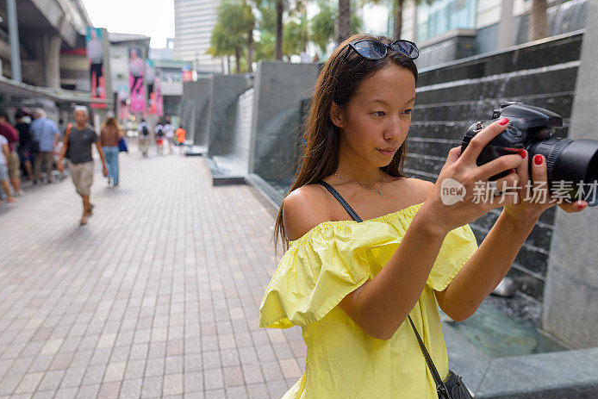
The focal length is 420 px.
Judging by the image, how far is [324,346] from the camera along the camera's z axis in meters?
1.12

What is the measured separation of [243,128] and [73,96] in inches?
266

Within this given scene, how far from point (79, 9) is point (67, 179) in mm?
31451

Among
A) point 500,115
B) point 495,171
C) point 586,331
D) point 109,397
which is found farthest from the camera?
point 586,331

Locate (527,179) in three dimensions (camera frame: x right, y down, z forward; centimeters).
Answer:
(40, -3, 74)

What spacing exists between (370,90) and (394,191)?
1.23ft

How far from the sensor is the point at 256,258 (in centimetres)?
540

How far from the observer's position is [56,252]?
5.58m

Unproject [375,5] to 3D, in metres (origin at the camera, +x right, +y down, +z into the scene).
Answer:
(4.77, -12.15, 26.31)

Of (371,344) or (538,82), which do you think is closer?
(371,344)

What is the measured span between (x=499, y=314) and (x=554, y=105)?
2447mm

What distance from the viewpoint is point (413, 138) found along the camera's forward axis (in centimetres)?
790

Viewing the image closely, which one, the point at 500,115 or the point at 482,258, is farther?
the point at 482,258

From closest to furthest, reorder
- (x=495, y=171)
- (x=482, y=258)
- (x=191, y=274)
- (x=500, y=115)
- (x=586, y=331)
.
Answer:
(x=495, y=171) < (x=500, y=115) < (x=482, y=258) < (x=586, y=331) < (x=191, y=274)

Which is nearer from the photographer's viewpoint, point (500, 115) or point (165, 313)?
point (500, 115)

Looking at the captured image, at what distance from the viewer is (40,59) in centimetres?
3215

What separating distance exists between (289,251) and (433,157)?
21.5ft

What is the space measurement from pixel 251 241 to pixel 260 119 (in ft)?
21.8

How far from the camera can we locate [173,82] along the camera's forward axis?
2857 inches

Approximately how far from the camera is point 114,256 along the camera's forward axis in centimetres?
547

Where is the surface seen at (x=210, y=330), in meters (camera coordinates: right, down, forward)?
(-0.76, 1.12, 3.61)

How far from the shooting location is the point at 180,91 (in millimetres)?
72697

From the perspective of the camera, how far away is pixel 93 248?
228 inches
